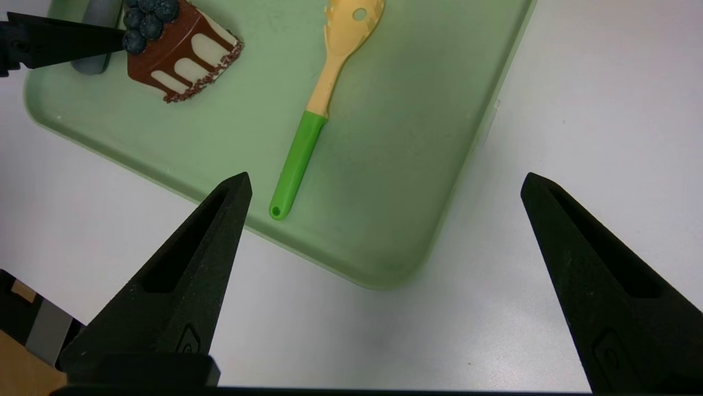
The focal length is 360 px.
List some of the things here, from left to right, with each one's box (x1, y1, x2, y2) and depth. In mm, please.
- green tray: [25, 0, 534, 289]; 235 mm
- chocolate cake slice: [123, 0, 243, 103]; 234 mm
- green handled spatula: [269, 0, 384, 221]; 240 mm

